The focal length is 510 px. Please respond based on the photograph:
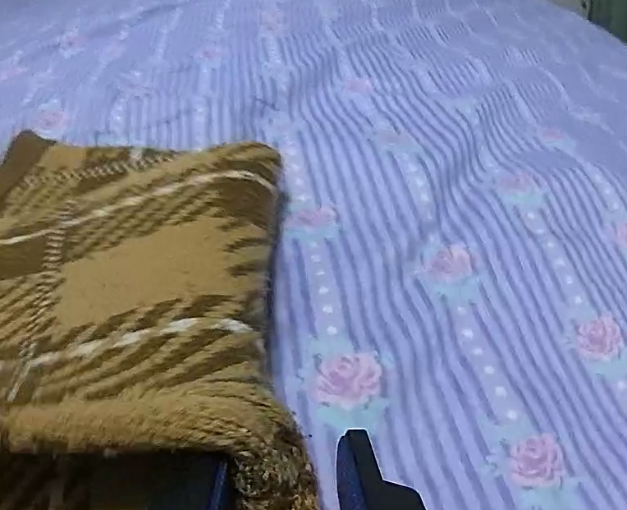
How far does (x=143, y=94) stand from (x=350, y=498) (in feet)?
0.961

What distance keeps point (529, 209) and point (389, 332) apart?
98 mm

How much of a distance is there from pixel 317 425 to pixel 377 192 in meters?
0.114

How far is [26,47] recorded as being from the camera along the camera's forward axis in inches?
18.61

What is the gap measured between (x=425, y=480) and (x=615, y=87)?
0.372 meters

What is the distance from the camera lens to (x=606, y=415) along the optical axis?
139mm

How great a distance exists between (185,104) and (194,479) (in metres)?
0.251

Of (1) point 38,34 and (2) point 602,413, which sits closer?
(2) point 602,413

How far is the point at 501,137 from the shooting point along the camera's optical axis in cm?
26.1

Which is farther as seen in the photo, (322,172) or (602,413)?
(322,172)

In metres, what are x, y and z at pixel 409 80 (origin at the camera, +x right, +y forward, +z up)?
(0.064, 0.323, 0.118)

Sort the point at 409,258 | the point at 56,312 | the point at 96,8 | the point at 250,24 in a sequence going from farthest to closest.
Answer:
the point at 96,8
the point at 250,24
the point at 409,258
the point at 56,312

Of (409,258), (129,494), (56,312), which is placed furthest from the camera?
(409,258)

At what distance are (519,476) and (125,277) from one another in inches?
5.28

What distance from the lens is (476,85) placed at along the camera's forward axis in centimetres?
32.1

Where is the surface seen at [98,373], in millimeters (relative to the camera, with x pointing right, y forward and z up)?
(-56, 121, -30)

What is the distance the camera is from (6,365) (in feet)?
0.410

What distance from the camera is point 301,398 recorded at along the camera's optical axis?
14.9cm

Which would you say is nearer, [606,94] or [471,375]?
[471,375]

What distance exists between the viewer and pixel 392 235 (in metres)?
0.203

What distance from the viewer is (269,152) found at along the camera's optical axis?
211mm

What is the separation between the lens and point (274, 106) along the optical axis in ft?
0.944

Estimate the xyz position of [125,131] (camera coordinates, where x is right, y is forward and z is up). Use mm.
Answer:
(-105, 267, 71)
